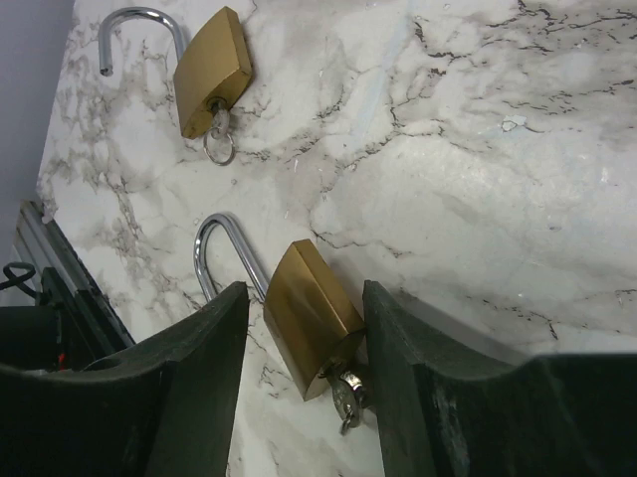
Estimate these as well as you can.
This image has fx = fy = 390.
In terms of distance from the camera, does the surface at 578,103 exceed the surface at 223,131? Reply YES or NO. NO
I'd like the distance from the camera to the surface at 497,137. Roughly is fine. 13 cm
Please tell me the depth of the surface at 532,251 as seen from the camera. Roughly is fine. 12 cm
